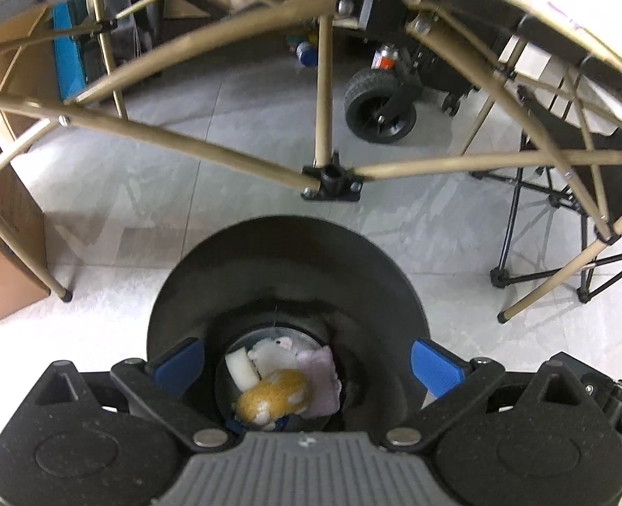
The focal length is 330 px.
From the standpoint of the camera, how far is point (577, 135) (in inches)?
20.96

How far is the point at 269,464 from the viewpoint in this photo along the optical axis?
2.02 inches

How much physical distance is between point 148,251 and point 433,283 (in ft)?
1.742

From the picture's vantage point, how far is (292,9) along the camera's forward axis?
0.142 meters

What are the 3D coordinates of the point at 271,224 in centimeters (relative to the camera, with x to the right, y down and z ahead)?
(-3.4, -2.4, 28.4)

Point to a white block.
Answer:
[241,367]

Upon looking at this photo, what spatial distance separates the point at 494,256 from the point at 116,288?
76.3cm

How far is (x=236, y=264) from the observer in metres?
0.293

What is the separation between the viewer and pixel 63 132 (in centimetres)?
67.2

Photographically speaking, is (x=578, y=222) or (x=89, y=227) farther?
(x=578, y=222)

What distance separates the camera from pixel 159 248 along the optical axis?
55.3cm

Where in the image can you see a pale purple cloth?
[320, 378]

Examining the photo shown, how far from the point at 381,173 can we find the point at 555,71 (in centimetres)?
154.5

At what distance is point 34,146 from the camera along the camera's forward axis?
0.639m

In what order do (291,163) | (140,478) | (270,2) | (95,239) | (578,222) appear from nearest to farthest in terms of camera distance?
(140,478) < (270,2) < (95,239) < (291,163) < (578,222)

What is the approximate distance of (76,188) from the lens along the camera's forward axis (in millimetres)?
592

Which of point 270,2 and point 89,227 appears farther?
point 89,227

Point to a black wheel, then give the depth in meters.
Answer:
(377, 108), 0.693 meters

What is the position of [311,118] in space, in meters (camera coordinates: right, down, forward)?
(0.001, -0.339, 0.787)

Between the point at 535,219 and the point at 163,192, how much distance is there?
0.916m

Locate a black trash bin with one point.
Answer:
(288, 274)
